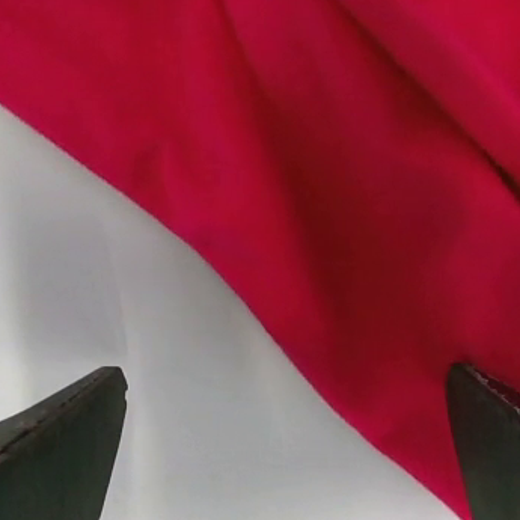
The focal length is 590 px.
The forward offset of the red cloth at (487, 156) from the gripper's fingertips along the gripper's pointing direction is 3 centimetres.
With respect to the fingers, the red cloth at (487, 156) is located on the right.
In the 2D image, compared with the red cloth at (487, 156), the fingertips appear lower.
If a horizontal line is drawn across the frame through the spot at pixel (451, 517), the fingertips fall above it.
